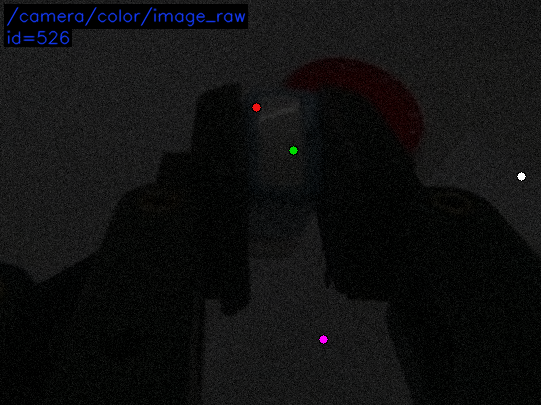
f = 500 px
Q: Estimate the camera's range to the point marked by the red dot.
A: around 10.7 cm
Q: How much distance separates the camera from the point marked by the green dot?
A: around 10.5 cm
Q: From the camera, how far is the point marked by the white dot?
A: around 27.6 cm
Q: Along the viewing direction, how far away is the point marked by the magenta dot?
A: around 21.0 cm
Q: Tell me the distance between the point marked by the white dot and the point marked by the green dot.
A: around 21.6 cm
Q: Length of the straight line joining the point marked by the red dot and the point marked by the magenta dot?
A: around 13.1 cm
